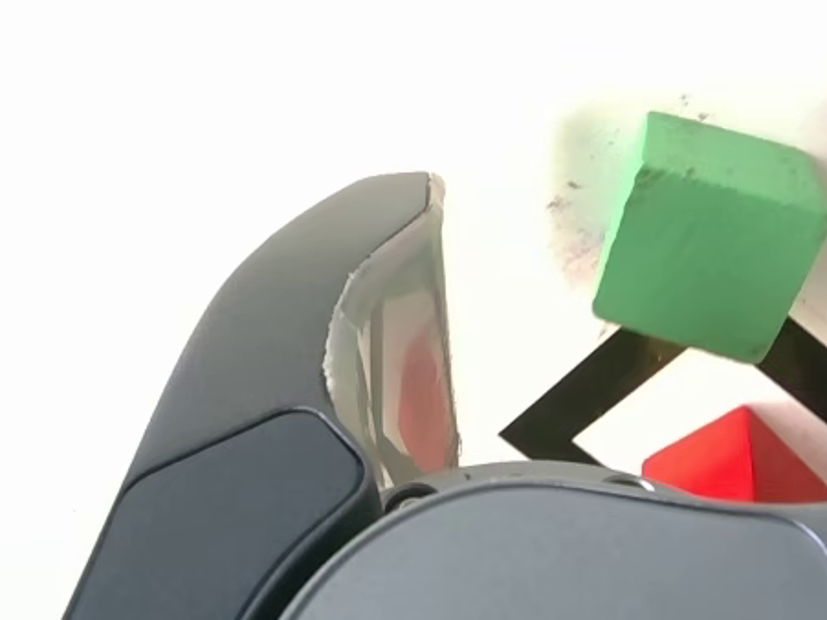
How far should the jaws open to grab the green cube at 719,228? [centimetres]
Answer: 4.1 centimetres
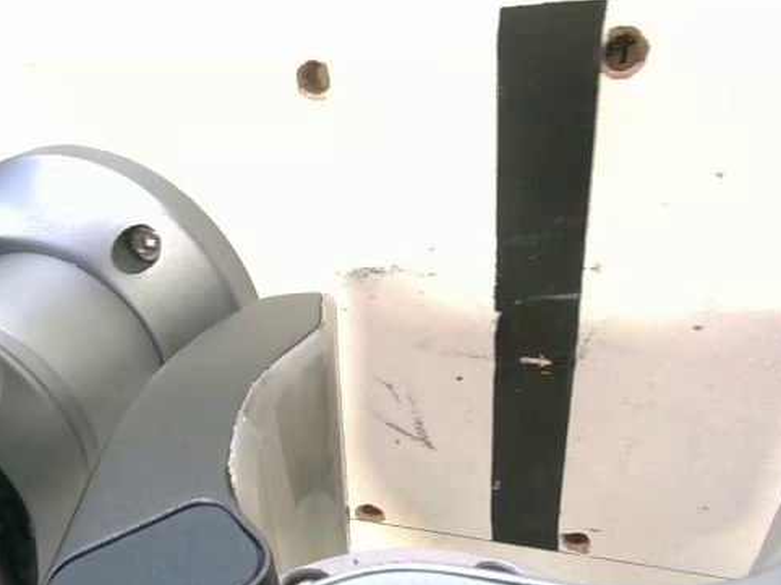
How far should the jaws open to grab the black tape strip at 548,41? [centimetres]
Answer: 1.9 centimetres
